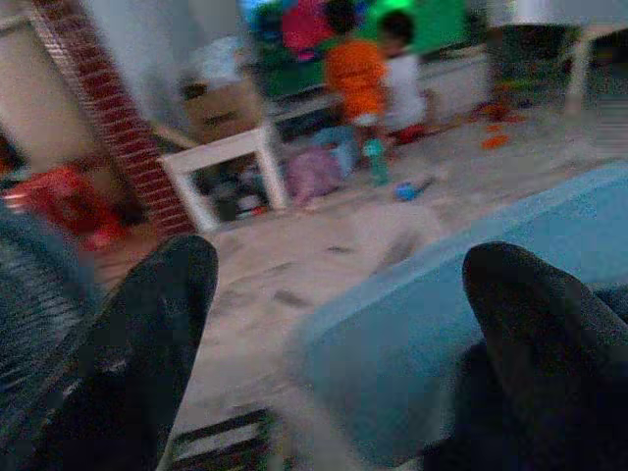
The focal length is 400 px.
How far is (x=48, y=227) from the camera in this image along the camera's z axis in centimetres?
33.6

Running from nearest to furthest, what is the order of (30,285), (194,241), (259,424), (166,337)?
(166,337) → (194,241) → (30,285) → (259,424)

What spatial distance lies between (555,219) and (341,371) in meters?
0.232

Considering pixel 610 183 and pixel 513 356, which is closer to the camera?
pixel 513 356

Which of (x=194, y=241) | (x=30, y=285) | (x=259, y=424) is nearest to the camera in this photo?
(x=194, y=241)

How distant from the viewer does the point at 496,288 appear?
0.287 feet

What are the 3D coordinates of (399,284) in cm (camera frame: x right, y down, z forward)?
(6.9, 3.9, 33.2)

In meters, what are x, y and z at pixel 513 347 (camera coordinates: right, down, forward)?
(0.040, 0.022, 0.081)

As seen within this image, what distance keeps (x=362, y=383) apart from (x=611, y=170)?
30.2 centimetres

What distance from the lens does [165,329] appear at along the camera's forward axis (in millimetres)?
69

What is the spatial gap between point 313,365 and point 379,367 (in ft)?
0.191

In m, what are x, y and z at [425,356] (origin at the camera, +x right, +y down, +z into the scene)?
(0.094, 0.103, 0.343)

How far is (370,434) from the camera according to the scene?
342 mm

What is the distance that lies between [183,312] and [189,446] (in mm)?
867

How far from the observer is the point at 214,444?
0.797 metres

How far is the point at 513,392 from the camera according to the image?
81 mm

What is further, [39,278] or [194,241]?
[39,278]

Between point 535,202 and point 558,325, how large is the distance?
1.091 ft

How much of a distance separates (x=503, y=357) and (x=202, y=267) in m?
0.069

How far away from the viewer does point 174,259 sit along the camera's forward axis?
0.080 m

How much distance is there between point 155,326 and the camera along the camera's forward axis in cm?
6.6

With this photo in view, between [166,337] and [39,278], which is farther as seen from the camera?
[39,278]

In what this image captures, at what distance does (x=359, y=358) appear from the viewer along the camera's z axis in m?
0.332
